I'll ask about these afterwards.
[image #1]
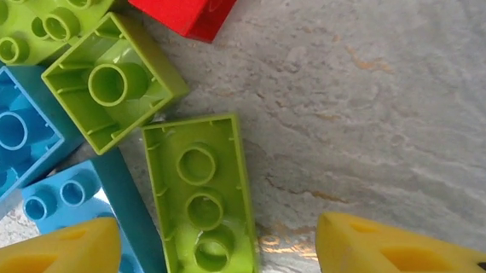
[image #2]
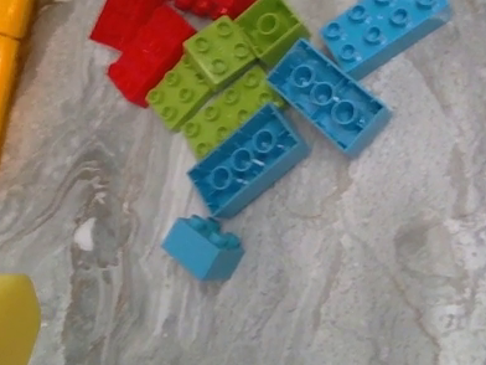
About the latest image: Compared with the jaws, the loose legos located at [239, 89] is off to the left.
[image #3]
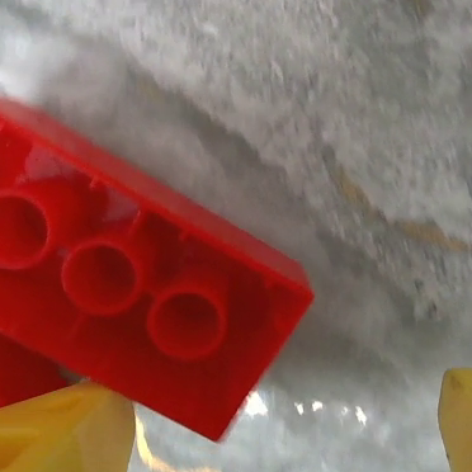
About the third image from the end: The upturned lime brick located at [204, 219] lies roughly two centimetres from the fingertips.
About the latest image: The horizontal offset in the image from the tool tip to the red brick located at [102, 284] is three centimetres to the left.
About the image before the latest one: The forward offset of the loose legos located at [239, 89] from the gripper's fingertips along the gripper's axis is twenty centimetres.
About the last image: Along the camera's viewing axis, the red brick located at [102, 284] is eight centimetres out.
